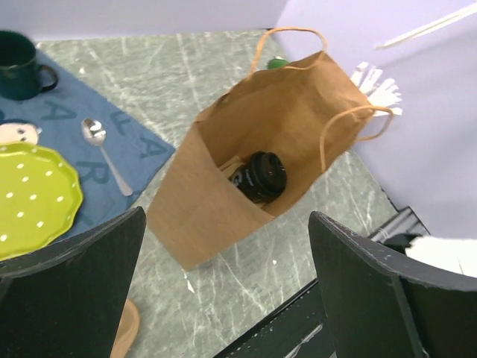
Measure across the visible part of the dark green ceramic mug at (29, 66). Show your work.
Physical size ≈ 10.2 cm
Endpoints: (29, 39), (29, 98)
Size in pixels = 98 − 39 = 59 px
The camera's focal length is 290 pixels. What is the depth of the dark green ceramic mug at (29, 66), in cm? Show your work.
Depth = focal length × physical size ÷ size in pixels = 290 × 10.2 ÷ 59 = 50.1 cm
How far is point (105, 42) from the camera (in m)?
0.67
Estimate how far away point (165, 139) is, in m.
0.62
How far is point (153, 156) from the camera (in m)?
0.59
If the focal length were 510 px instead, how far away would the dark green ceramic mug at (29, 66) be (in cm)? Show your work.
Depth = focal length × physical size ÷ size in pixels = 510 × 10.2 ÷ 59 = 88.2 cm
